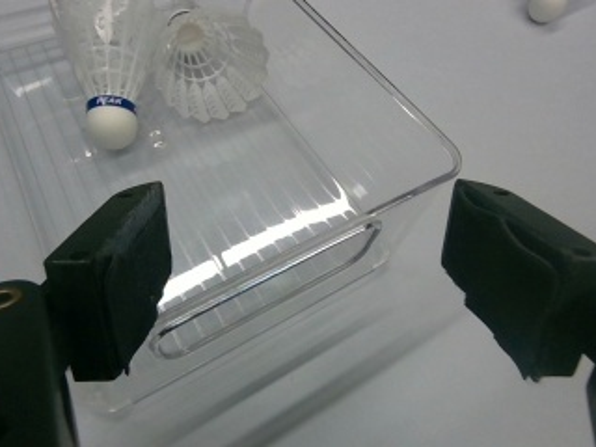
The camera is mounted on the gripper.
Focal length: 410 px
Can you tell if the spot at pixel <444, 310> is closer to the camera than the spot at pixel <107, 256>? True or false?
False
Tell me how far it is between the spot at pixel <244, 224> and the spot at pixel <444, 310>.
4.2 in
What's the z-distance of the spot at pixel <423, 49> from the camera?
12.1 in
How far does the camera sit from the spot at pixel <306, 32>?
12.0 in
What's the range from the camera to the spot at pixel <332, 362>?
7.1 in
